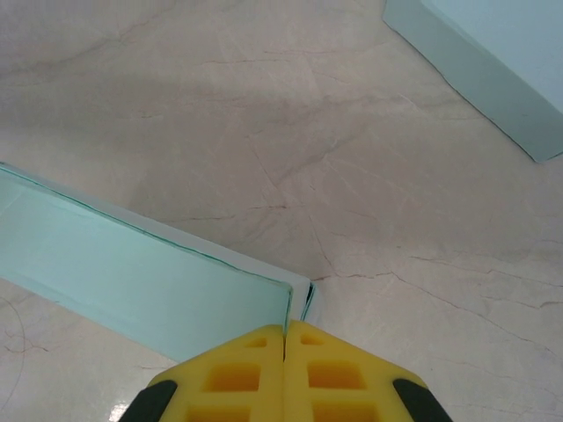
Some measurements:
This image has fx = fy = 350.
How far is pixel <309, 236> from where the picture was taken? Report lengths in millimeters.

233 mm or so.

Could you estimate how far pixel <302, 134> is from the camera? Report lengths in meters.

It's roughly 0.245 m from the lens.

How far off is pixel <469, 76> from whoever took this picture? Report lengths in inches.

It's roughly 8.7 in from the lens.

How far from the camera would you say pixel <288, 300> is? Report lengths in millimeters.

112 mm.

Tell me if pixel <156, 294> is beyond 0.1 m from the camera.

yes

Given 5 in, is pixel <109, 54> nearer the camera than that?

no

